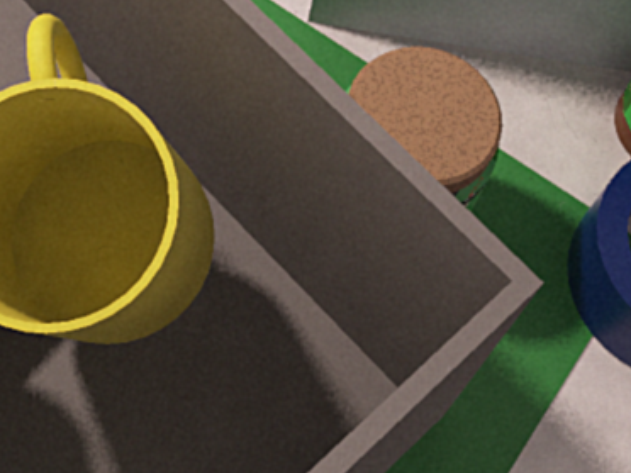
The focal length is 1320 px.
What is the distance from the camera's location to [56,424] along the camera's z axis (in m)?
0.595

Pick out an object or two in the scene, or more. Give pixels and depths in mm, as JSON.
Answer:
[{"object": "mug", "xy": [67, 207], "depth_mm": 558}]

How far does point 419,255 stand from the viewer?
51.0 cm

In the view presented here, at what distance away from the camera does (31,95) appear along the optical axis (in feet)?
1.537

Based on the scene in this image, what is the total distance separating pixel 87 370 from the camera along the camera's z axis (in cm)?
60.6
